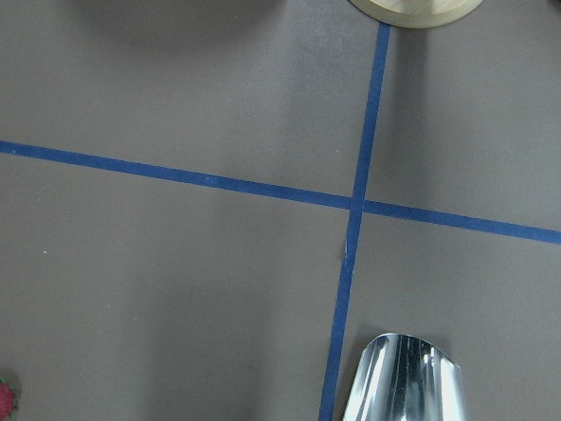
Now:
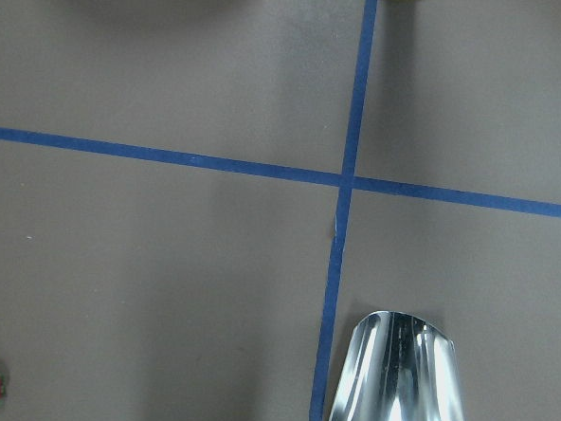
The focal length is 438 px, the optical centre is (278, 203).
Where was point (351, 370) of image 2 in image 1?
[359, 391]
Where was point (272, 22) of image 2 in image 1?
[287, 47]
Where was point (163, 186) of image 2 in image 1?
[177, 205]
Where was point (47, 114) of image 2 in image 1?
[66, 131]
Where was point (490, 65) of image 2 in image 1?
[499, 95]
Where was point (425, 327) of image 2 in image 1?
[432, 350]
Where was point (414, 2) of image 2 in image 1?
[426, 31]
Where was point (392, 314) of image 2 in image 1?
[400, 336]
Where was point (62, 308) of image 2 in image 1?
[75, 323]
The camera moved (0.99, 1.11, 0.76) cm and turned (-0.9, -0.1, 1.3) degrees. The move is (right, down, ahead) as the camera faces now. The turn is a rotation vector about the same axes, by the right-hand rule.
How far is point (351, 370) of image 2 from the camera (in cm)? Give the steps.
Same point in image 1: (359, 391)
Lens distortion: small
Without the rotation = (359, 391) rotated by (0.9, 0.1, -1.3) degrees = (363, 381)
Disparity in x = 363 − 351 = 12 px
Pixels from centre = 363 − 278 = 85 px
Depth = (focal length × move right − pixels from centre × move ahead) / disparity = (438 × 0.99 − 85 × 0.76) / 12 = (433.62 − 64.6) / 12 = 369.02 / 12 = 30.8 cm
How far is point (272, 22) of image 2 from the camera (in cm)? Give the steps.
Same point in image 1: (287, 47)
Lens distortion: small
Without the rotation = (287, 47) rotated by (0.9, 0.1, -1.3) degrees = (284, 39)
Disparity in y = 39 − 22 = 17 px
Pixels from centre = 39 − 203 = -164 px
Depth = (focal length × move down − pixels from centre × move ahead) / disparity = (438 × 1.11 − (-164) × 0.76) / 17 = (486.18 − (-124.64)) / 17 = 610.82 / 17 = 35.9 cm
